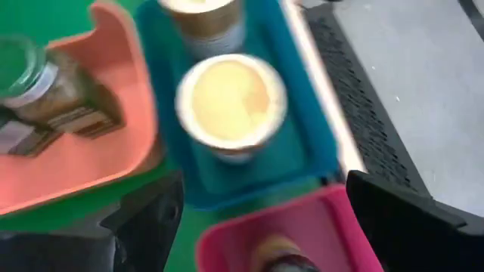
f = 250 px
Input: For moving the pink tray near x=79, y=163 to the jar near x=53, y=94, state the direction in the image: up or down.
Output: up
Input: Hey, the gripper's getting a bit close to the jar near x=53, y=94 — which way should it scoot sideways to back off?
Output: right
Input: Quick one: is the pink tray near x=79, y=163 farther from the lens than the jar near x=53, y=94, or closer?
Output: farther
Input: gripper stays still: does the pink tray near x=79, y=163 need to go right to line up with it?
Output: yes
